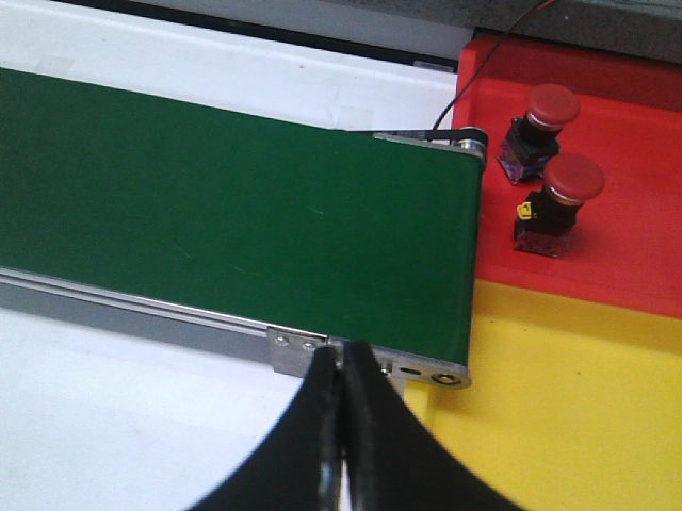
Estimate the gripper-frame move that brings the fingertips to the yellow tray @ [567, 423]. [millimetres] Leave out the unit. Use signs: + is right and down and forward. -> [140, 152, 175]
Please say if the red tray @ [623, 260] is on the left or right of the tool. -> right
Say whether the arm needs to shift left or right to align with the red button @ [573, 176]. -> right
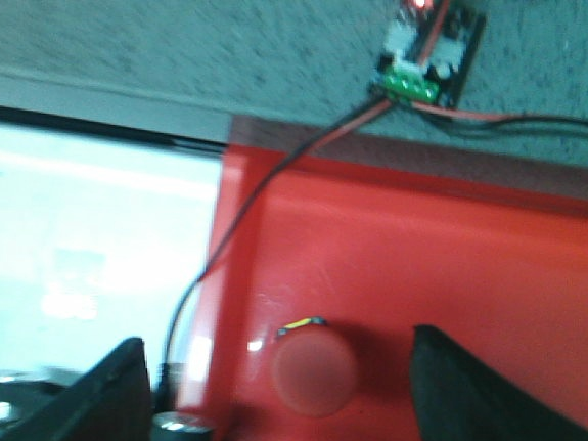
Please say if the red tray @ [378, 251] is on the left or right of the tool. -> right
